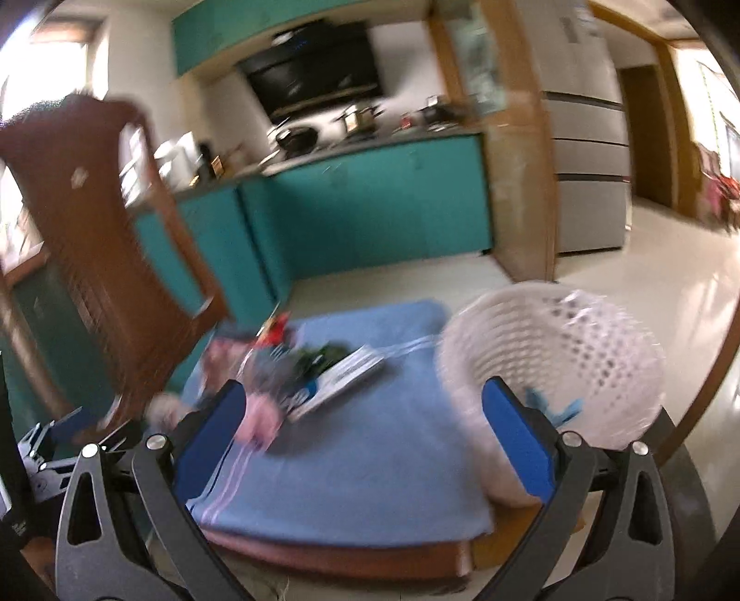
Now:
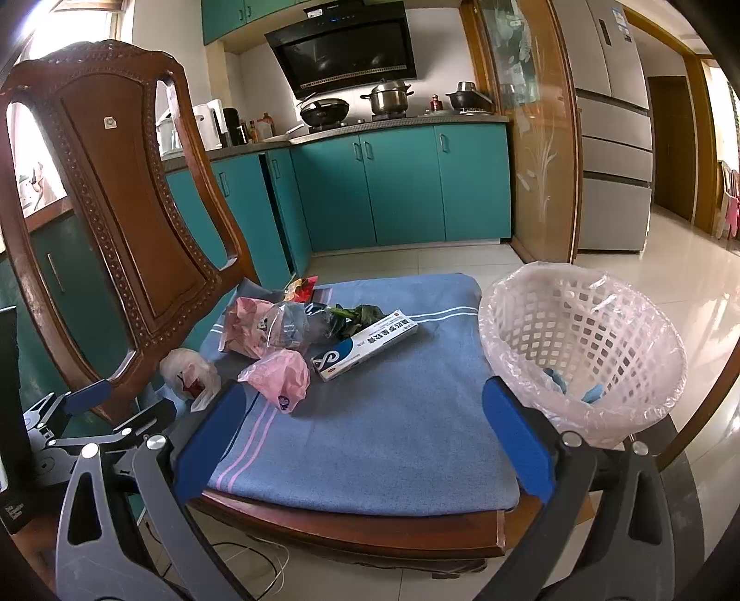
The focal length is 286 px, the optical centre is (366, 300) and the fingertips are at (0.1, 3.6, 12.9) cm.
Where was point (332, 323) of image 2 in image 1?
[300, 364]
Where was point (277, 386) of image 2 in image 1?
[251, 427]
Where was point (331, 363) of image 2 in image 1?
[300, 403]
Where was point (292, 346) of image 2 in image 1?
[263, 388]
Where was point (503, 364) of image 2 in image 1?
[465, 398]
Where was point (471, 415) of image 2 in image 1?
[434, 449]
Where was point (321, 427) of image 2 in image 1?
[292, 465]
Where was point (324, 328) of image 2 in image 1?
[293, 369]
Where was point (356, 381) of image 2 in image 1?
[324, 420]
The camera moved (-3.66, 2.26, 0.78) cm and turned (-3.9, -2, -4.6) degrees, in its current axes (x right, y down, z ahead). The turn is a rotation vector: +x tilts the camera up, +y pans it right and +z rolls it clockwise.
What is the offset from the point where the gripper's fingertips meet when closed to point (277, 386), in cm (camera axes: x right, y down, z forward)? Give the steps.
Match in image 1: (251, 427)
Lens distortion: too large to triangulate
Estimated depth ~ 26.2 cm
Right of the camera ~ -8.8 cm
Down from the camera ~ 8.5 cm
Offset = (right, down, depth) - fingertips = (-8.8, 8.5, 26.2) - (0.1, 3.6, 12.9) = (-8.9, 4.9, 13.3) cm
If I closed now, would that point be between the fingertips? no
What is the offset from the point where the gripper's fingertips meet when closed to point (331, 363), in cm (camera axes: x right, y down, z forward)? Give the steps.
Match in image 1: (300, 403)
Lens distortion: too large to triangulate
Estimated depth ~ 31.7 cm
Right of the camera ~ -4.0 cm
Down from the camera ~ 7.1 cm
Offset = (right, down, depth) - fingertips = (-4.0, 7.1, 31.7) - (0.1, 3.6, 12.9) = (-4.1, 3.5, 18.8) cm
If I closed now, would that point be between the fingertips? no
